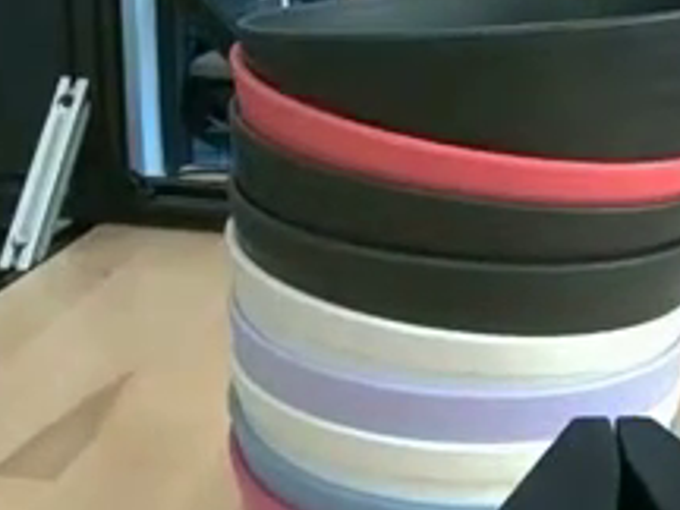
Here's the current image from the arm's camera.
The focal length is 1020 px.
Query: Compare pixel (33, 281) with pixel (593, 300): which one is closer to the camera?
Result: pixel (593, 300)
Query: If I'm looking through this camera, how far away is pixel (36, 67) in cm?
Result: 100.3 cm
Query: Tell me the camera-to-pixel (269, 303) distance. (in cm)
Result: 29.1 cm
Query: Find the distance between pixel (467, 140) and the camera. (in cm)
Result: 24.3 cm
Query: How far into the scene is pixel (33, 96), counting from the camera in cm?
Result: 99.4 cm
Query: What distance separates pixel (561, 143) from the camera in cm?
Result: 24.1 cm
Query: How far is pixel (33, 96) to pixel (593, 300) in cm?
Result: 82.4 cm
